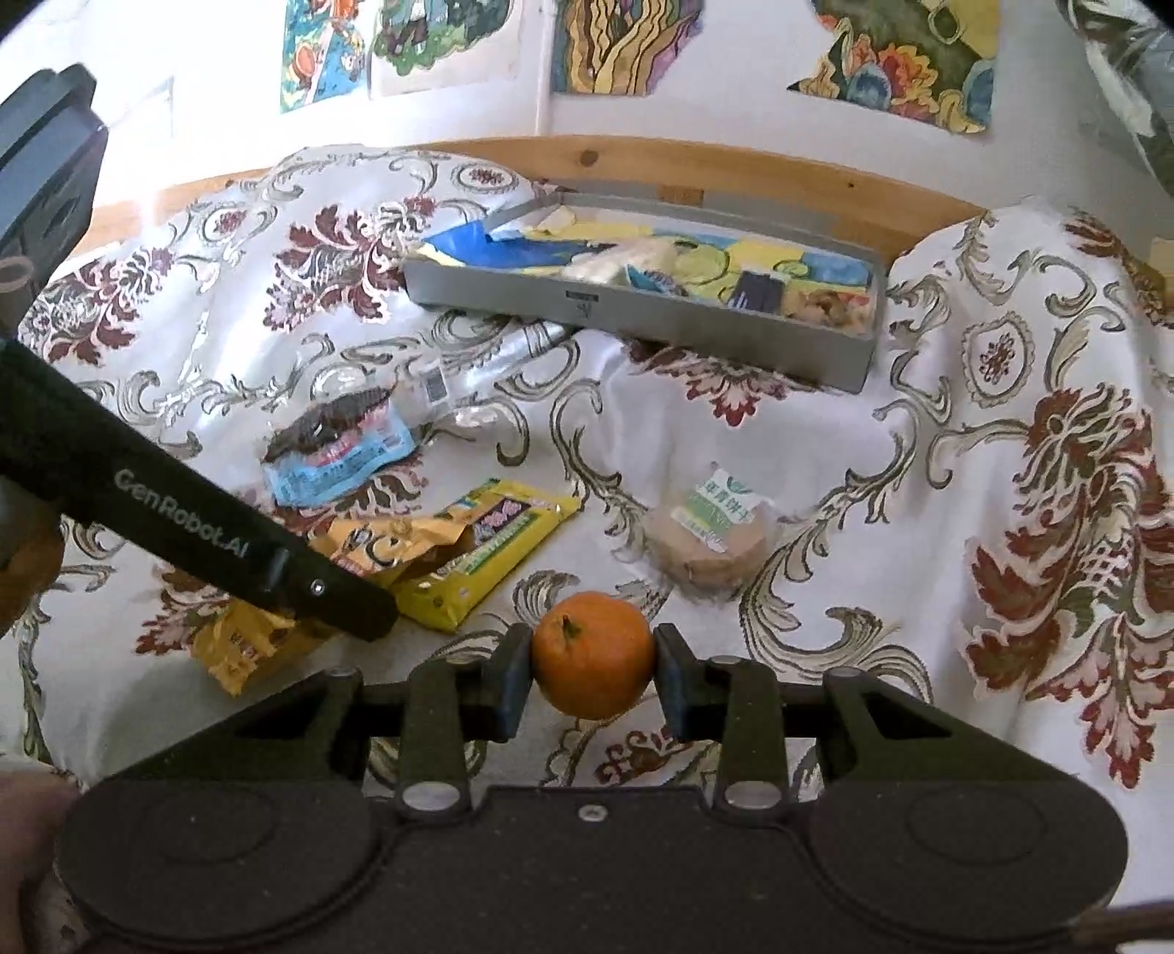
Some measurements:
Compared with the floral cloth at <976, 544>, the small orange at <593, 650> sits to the left in the photo.
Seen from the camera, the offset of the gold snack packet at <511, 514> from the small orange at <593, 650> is 4 cm to the left, 3 cm up and 14 cm forward.
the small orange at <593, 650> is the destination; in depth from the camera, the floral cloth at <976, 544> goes closer
